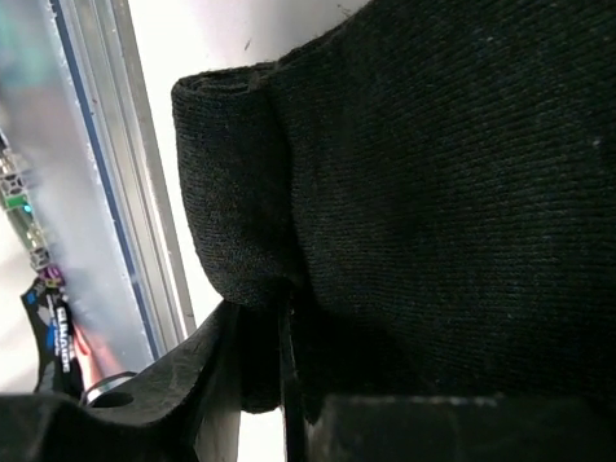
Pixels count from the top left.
Q: left/right distance from the fingertips to the dark sock fabric near [456, 170]
A: Right: 3.5 cm
Q: Give me the range from the camera to the dark sock fabric near [456, 170].
A: 8.5 cm
